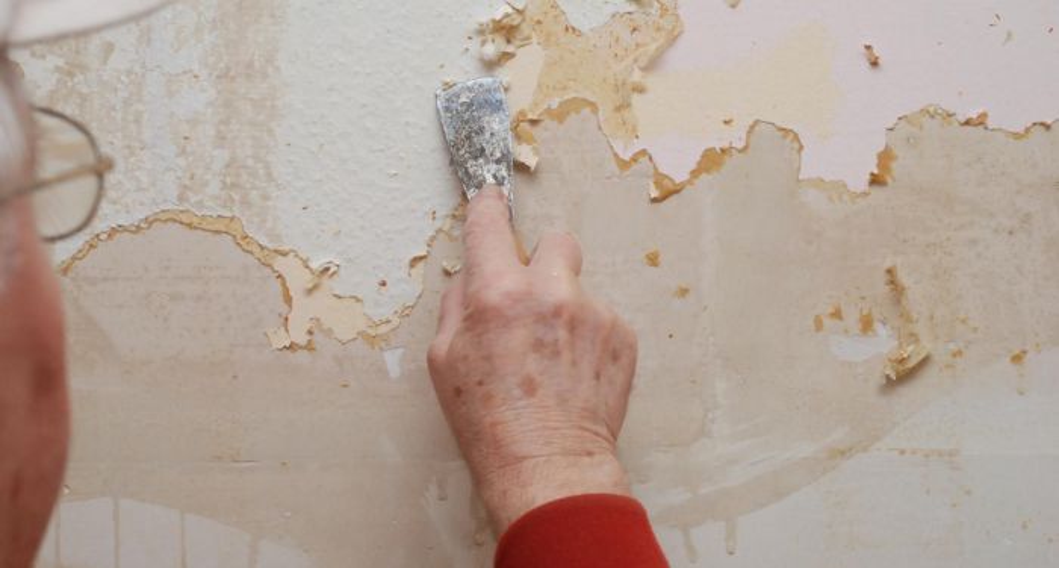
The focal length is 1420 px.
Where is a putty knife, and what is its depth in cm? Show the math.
Position in the image: (478, 134)
Opposite edges: (468, 81), (513, 214)
Size in pixels = √((513 − 468)² + (214 − 81)²) = 140 px
Physical size ≈ 8.5 cm
Depth = focal length × physical size ÷ size in pixels = 1420 × 8.5 ÷ 140 = 86.2 cm
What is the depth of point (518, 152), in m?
0.865
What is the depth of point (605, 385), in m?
0.799
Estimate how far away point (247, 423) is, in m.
0.864
